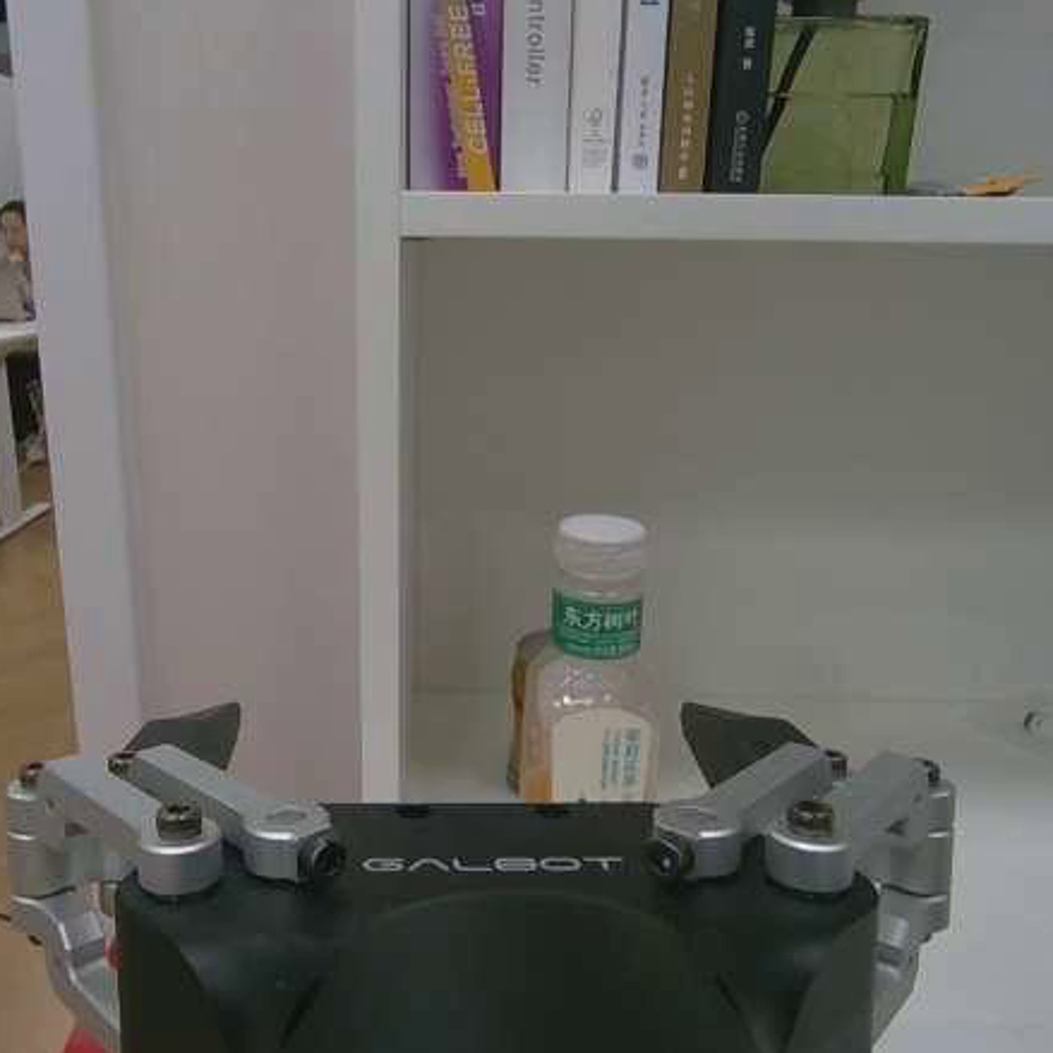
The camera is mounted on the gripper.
Edge to edge, the lid at pixel column 593, row 545 spans 4 centimetres.
The depth of the lid at pixel column 593, row 545 is 41 centimetres.
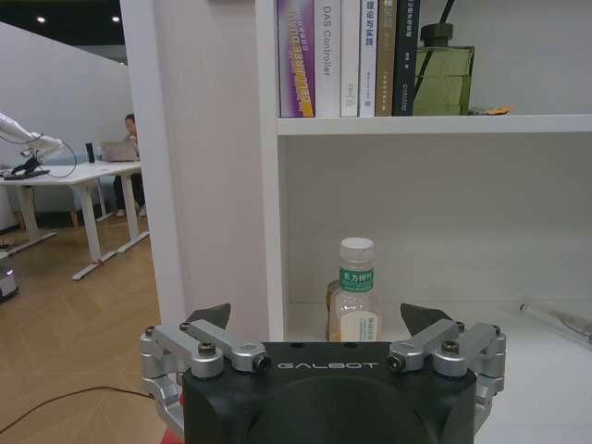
The depth of the lid at pixel column 354, row 249 is 42 centimetres.
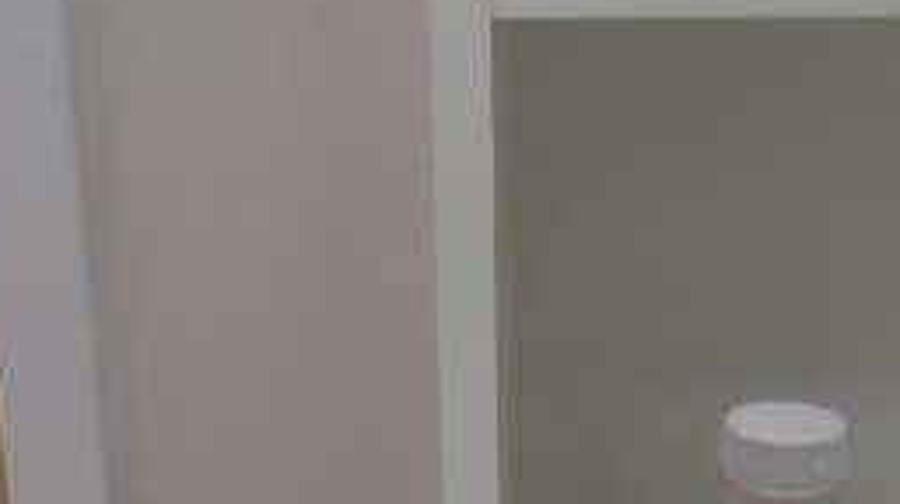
The depth of the lid at pixel column 782, row 449 is 43 centimetres.
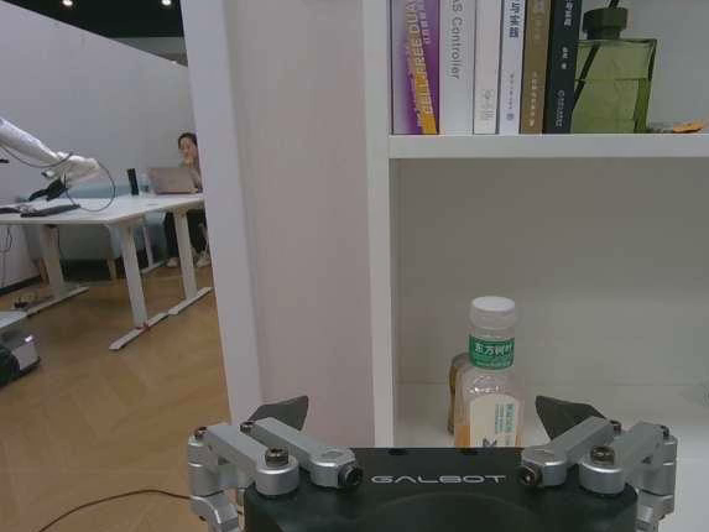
The depth of the small bottle at pixel column 488, row 413 is 43 centimetres.
